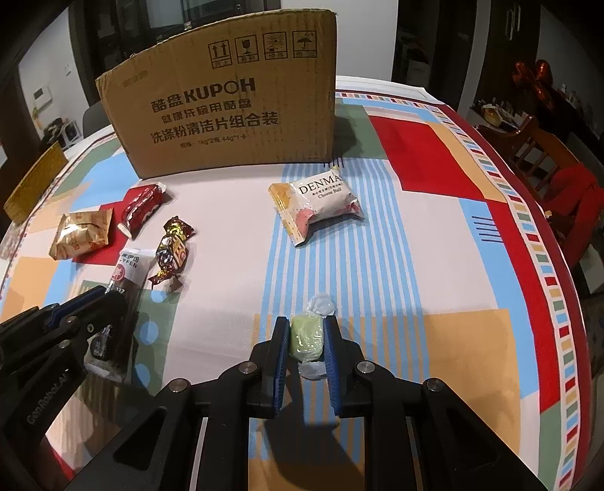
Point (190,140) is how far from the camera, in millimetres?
185 mm
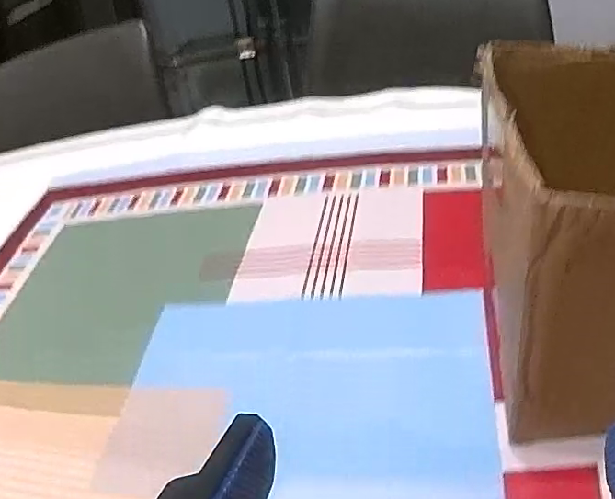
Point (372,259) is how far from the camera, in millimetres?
395 mm
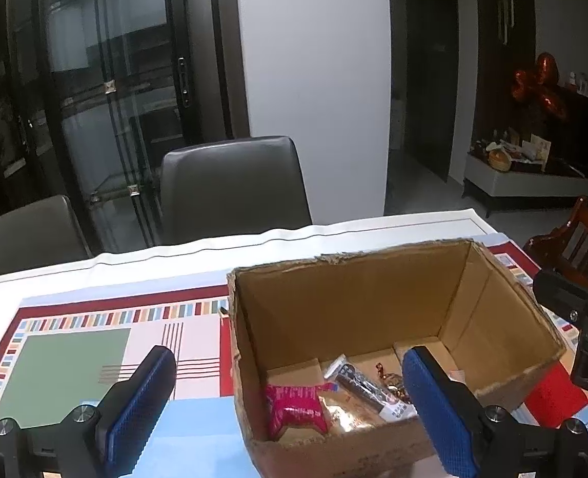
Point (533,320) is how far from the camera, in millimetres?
194 mm
